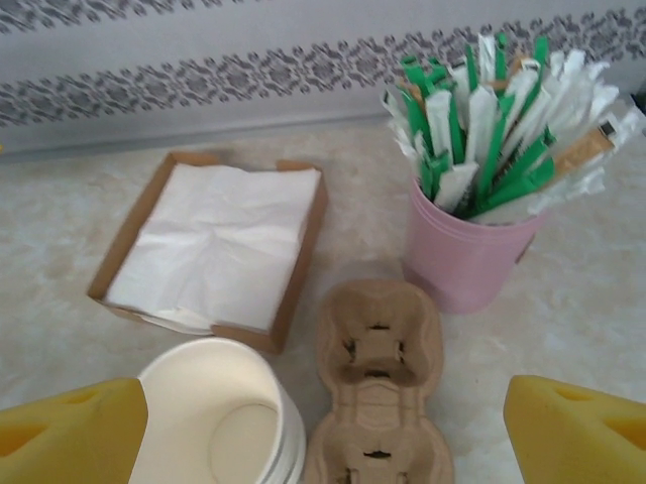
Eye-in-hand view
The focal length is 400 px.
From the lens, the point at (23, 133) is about 62 centimeters away.
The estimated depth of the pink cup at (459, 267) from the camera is 33 centimeters.
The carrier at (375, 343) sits 37 centimeters from the camera.
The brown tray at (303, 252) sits 43 centimeters from the camera.
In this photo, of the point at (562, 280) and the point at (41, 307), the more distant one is the point at (41, 307).
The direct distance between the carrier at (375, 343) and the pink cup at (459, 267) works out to 10 centimeters.
